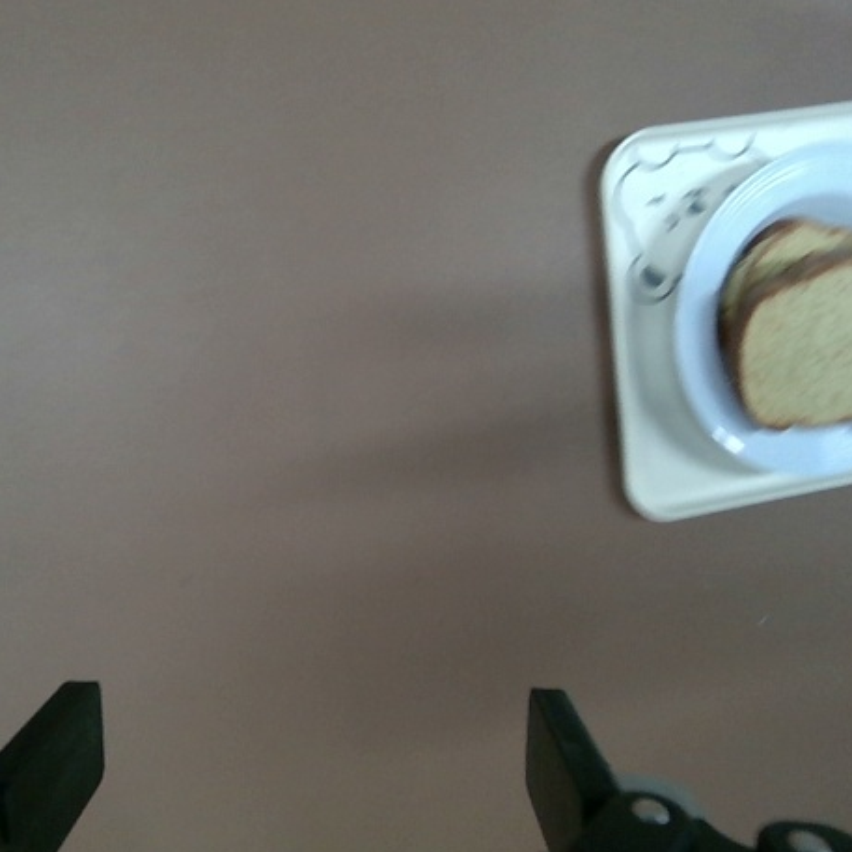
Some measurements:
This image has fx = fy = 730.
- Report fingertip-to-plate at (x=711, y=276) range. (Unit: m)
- The gap from the gripper tips to the plate is around 0.426m.
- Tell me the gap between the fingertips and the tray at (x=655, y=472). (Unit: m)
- The distance from the fingertips to the tray is 0.423m.
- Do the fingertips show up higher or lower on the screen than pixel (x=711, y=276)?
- In the picture, the fingertips appear lower than pixel (x=711, y=276).
